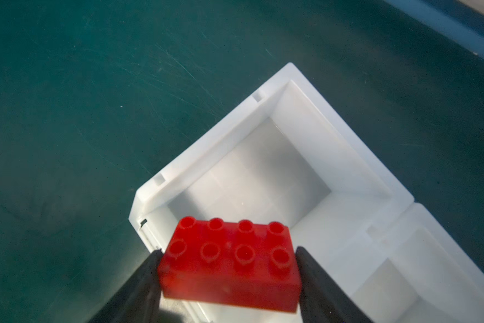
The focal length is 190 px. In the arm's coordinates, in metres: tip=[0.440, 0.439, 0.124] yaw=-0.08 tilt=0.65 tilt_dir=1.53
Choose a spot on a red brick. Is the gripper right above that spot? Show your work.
Red brick: pixel (228, 275)
Where the gripper would land: (223, 266)
Gap right in the image ~ 0.002 m
Gap up in the image ~ 0.002 m
Image right, in the arm's axes = (cos(yaw), sin(yaw)) = (cos(-0.08), sin(-0.08)) = (0.997, -0.080)
Image up, in the arm's axes = (-sin(yaw), cos(yaw)) = (0.080, 0.997)
Move = gap right * image right + gap up * image up = 0.002 * (0.997, -0.080) + 0.002 * (0.080, 0.997) = (0.002, 0.002) m
New position = tip + move = (0.440, 0.439) + (0.002, 0.002) = (0.442, 0.441) m
Distance to move = sqrt(0.002**2 + 0.002**2) = 0.003 m
Lined up (within 0.02 m)? 0.003 < 0.02, so yes
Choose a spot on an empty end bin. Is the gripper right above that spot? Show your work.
Empty end bin: pixel (217, 138)
Where the gripper would land: (223, 266)
Gap right in the image ~ -0.006 m
Gap up in the image ~ 0.072 m
Image right, in the arm's axes = (cos(yaw), sin(yaw)) = (cos(-0.08), sin(-0.08)) = (0.997, -0.080)
Image up, in the arm's axes = (-sin(yaw), cos(yaw)) = (0.080, 0.997)
Move = gap right * image right + gap up * image up = -0.006 * (0.997, -0.080) + 0.072 * (0.080, 0.997) = (0.000, 0.072) m
New position = tip + move = (0.440, 0.439) + (0.000, 0.072) = (0.440, 0.511) m
Distance to move = sqrt(0.000**2 + 0.072**2) = 0.072 m
Lined up (within 0.02 m)? 0.072 >= 0.02, so no
